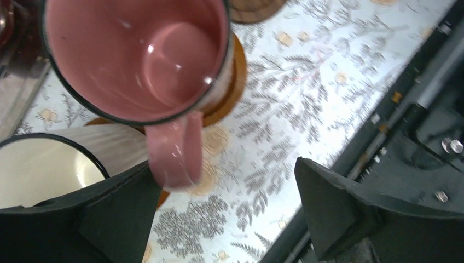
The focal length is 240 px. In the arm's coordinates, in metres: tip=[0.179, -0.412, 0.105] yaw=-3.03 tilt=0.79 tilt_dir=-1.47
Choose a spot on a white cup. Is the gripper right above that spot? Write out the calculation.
White cup: at (38, 170)
Where the gripper would land: (229, 145)
Offset right in the image ~ -0.120 m
Offset up in the image ~ -0.004 m
Image right, in the arm's axes = (cos(yaw), sin(yaw)) = (cos(-3.03), sin(-3.03)) = (-0.994, -0.111)
Image up, in the arm's axes = (-sin(yaw), cos(yaw)) = (0.111, -0.994)
Move = offset right * image right + offset up * image up = -0.120 * (-0.994, -0.111) + (-0.004) * (0.111, -0.994) = (0.119, 0.017) m
Goal = tip + move = (0.179, -0.412) + (0.119, 0.017) = (0.298, -0.395) m
Distance to move = sqrt(0.119**2 + 0.017**2) = 0.120 m
Lined up (within 0.02 m)? 0.120 >= 0.02, so no
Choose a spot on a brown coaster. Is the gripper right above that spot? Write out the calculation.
Brown coaster: at (232, 82)
Where the gripper would land: (229, 145)
Offset right in the image ~ 0.003 m
Offset up in the image ~ 0.061 m
Image right, in the arm's axes = (cos(yaw), sin(yaw)) = (cos(-3.03), sin(-3.03)) = (-0.994, -0.111)
Image up, in the arm's axes = (-sin(yaw), cos(yaw)) = (0.111, -0.994)
Move = offset right * image right + offset up * image up = 0.003 * (-0.994, -0.111) + 0.061 * (0.111, -0.994) = (0.004, -0.061) m
Goal = tip + move = (0.179, -0.412) + (0.004, -0.061) = (0.183, -0.473) m
Distance to move = sqrt(0.004**2 + (-0.061)**2) = 0.061 m
Lined up (within 0.02 m)? 0.061 >= 0.02, so no
